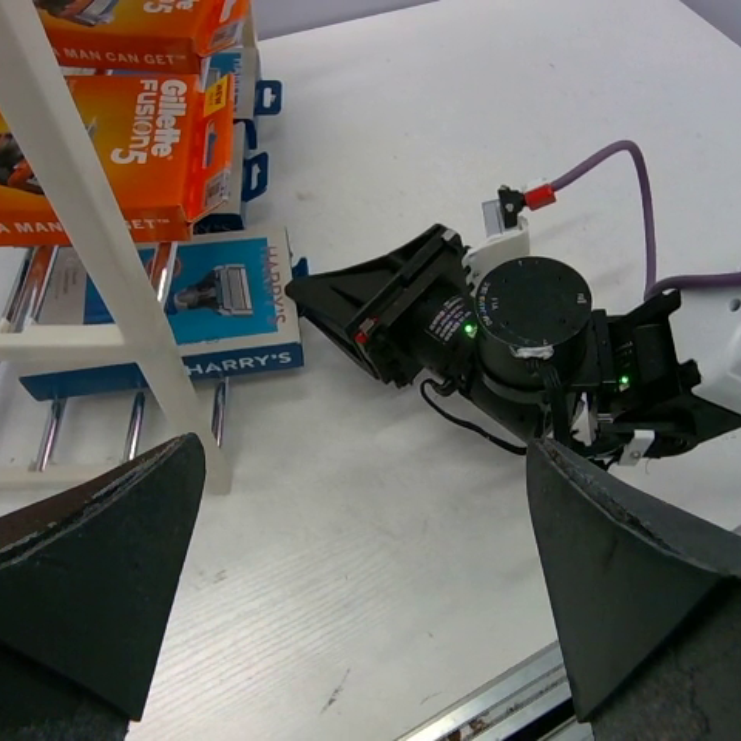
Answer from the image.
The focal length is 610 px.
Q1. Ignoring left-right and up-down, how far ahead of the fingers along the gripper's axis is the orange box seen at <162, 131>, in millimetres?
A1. Around 202 millimetres

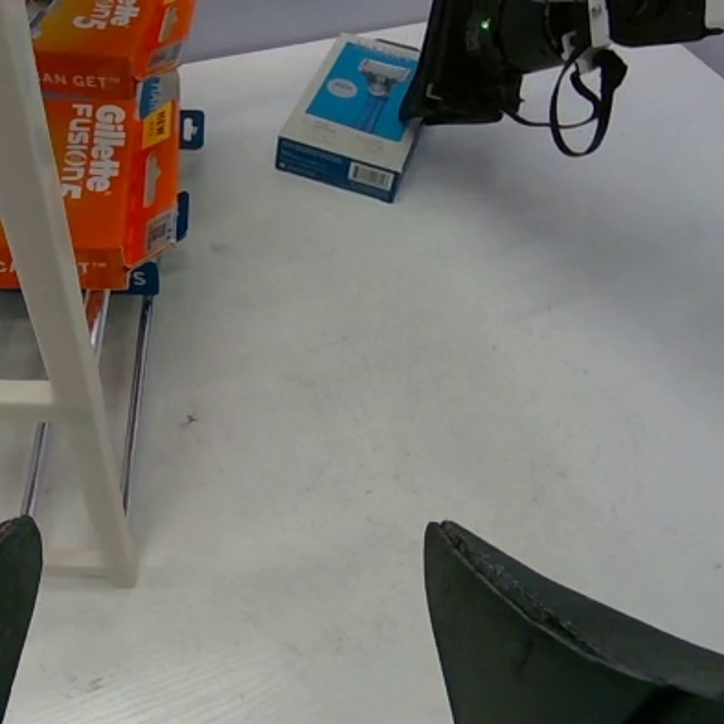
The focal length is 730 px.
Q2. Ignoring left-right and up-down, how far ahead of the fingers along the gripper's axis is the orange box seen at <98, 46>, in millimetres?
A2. Around 304 millimetres

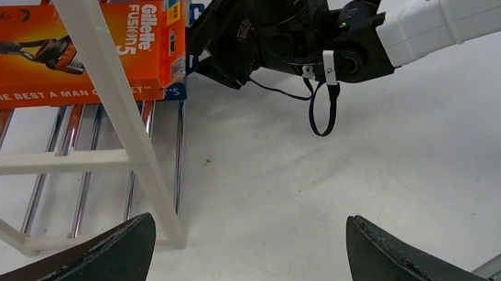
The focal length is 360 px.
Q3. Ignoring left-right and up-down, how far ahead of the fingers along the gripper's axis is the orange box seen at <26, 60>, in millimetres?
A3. Around 166 millimetres

